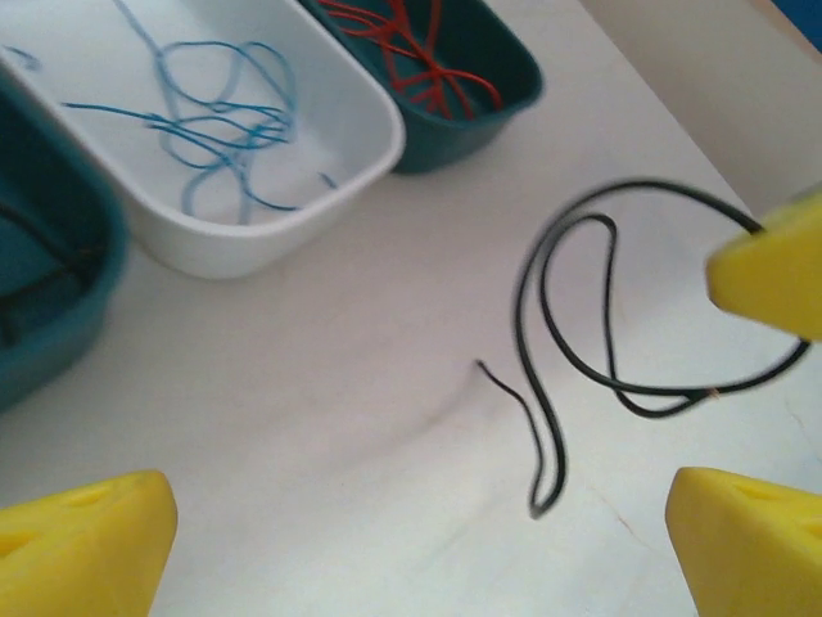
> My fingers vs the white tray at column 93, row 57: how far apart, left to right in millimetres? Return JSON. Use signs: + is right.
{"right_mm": -197}
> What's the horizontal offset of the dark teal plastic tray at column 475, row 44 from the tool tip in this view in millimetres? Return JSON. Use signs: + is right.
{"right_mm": 49}
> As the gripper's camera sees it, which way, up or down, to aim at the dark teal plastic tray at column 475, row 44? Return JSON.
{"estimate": "up"}
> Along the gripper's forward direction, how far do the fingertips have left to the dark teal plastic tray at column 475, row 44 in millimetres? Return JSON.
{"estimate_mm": 408}
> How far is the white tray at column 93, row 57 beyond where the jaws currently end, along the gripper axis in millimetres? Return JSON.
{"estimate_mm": 269}
